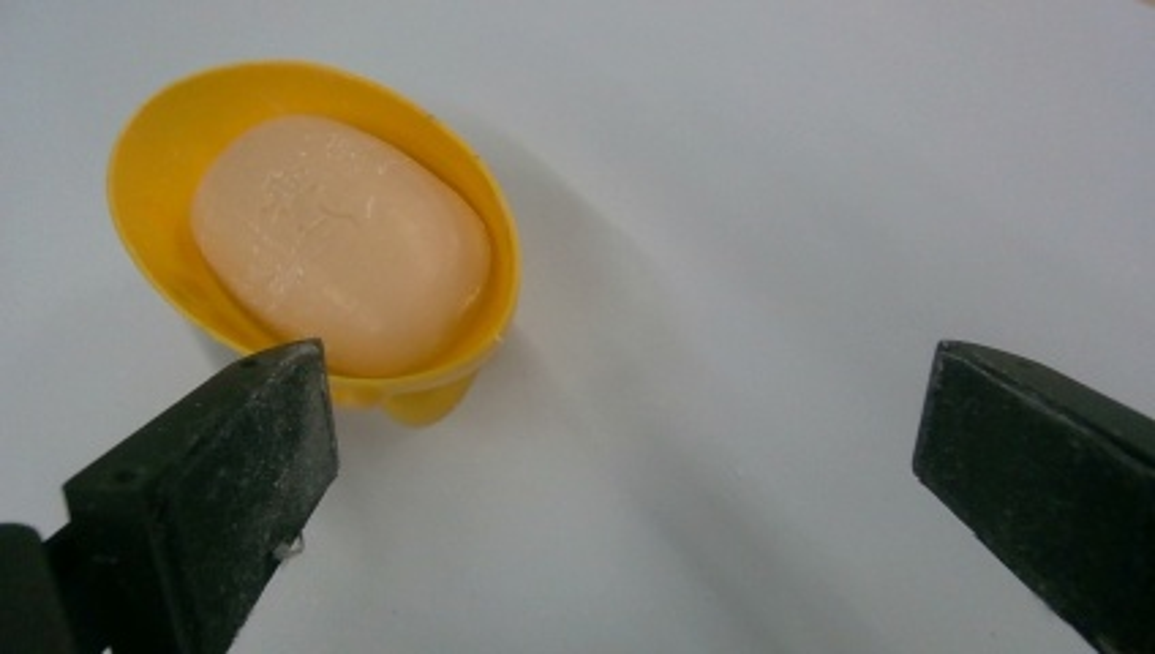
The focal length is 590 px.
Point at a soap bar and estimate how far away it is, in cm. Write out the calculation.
Pixel: (341, 241)
Opposite edges: (278, 333), (399, 152)
Span in the image = √((399 - 278)² + (333 - 152)²) = 218 px
True span ≈ 5.5 cm
Distance = focal length · true span / span in the image = 590 · 5.5 / 218 = 14.9 cm
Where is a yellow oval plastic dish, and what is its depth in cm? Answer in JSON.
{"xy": [205, 110], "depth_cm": 16.7}
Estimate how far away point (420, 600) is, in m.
0.152
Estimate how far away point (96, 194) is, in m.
0.228
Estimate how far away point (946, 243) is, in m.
0.183
